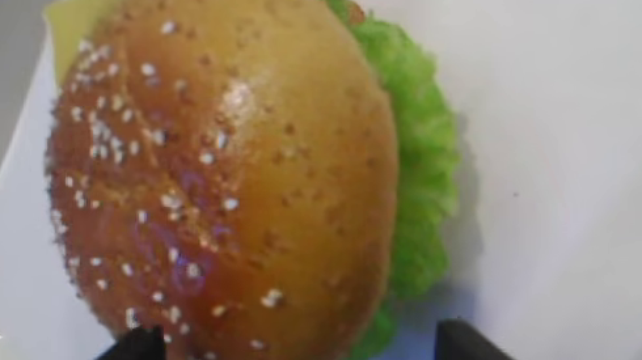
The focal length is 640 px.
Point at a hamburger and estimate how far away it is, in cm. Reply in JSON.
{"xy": [226, 173], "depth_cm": 11.3}
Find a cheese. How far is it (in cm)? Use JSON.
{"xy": [74, 21], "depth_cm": 16.8}
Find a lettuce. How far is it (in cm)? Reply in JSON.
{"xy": [421, 159], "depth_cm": 15.1}
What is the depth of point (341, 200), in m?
0.11
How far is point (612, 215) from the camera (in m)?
0.15
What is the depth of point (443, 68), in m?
0.17
